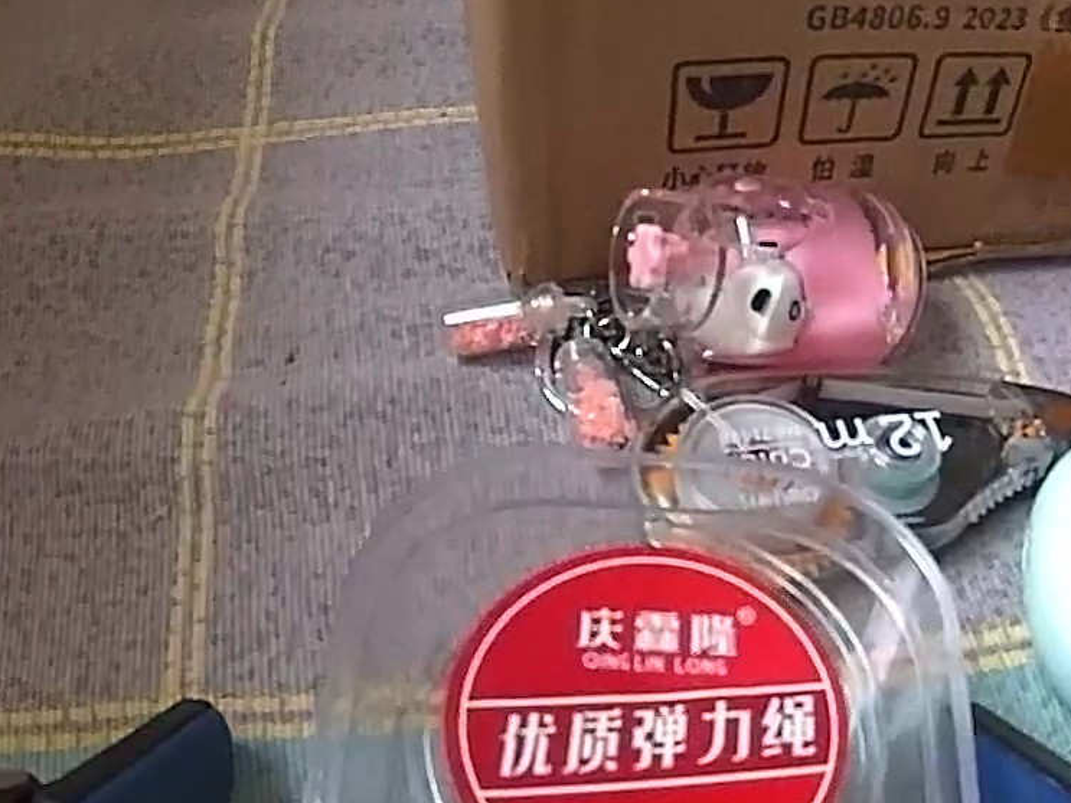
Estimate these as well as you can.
Input: In screen terms, is the red label up or down from the pink toy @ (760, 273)?
[A] up [B] down
Output: [B]
Input: The red label is where the pink toy needs to go. Does it have to move closer to the camera or farther from the camera?
[A] closer [B] farther
Output: [A]
